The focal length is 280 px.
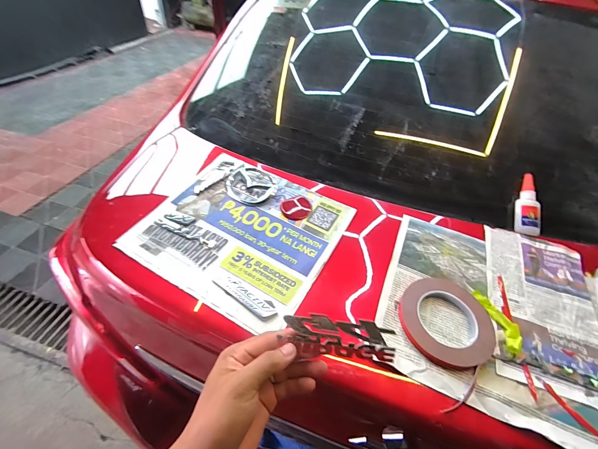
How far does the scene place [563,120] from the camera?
593 mm

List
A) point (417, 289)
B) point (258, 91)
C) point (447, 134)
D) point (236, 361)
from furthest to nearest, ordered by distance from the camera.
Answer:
point (258, 91), point (447, 134), point (417, 289), point (236, 361)

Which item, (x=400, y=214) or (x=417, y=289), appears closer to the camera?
(x=417, y=289)

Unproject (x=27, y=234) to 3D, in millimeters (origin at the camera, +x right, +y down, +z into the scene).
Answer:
(-1816, 67, 1862)

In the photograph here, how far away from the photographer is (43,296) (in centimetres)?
162.7

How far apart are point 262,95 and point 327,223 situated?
39.0 cm

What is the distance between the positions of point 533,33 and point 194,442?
3.286 feet

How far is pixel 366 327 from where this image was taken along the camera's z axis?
303mm

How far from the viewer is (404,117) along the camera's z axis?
23.90 inches

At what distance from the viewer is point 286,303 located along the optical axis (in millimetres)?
400

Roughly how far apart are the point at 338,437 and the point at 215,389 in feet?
0.830

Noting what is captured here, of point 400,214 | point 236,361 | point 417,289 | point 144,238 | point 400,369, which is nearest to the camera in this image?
point 236,361

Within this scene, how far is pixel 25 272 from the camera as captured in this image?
168.7cm

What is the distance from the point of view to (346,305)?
0.406 m

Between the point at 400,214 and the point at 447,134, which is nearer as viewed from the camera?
the point at 400,214

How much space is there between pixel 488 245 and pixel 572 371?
0.198 metres

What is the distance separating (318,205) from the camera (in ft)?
1.731

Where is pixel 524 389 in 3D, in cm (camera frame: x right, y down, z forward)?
(27.6, 20.2, 34.1)

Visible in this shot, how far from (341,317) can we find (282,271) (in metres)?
0.113

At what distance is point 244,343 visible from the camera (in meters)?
0.299

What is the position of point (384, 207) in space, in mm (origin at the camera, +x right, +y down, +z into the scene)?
(162, -33, 525)

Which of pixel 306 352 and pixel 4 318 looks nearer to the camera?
pixel 306 352

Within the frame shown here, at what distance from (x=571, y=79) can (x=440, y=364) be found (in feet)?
2.369
